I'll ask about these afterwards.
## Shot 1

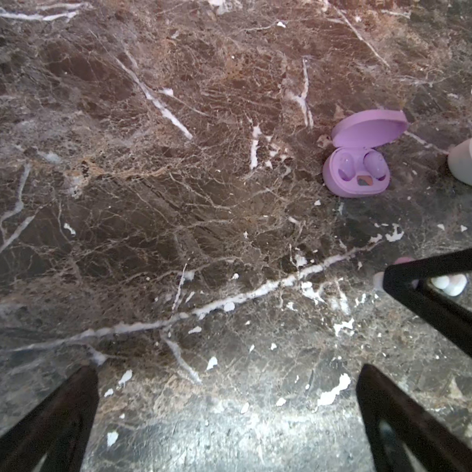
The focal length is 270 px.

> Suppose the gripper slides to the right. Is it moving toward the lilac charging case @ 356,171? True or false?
true
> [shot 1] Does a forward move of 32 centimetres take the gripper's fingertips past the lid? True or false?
true
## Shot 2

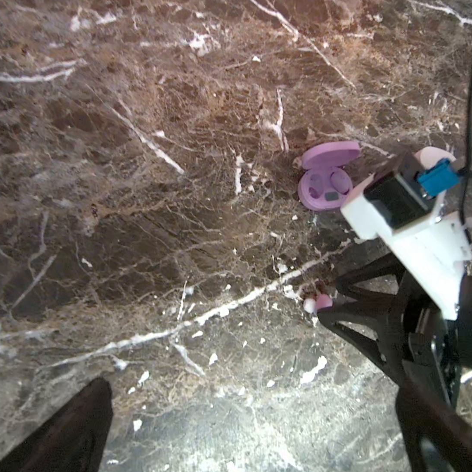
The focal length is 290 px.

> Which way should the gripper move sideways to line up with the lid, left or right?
right
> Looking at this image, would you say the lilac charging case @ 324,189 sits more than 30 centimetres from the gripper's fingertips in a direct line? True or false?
false
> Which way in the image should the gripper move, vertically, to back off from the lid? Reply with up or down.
down
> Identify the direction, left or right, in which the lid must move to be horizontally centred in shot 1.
left
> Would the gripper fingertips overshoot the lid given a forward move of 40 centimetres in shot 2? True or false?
true
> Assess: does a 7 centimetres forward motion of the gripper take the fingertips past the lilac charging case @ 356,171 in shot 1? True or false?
false
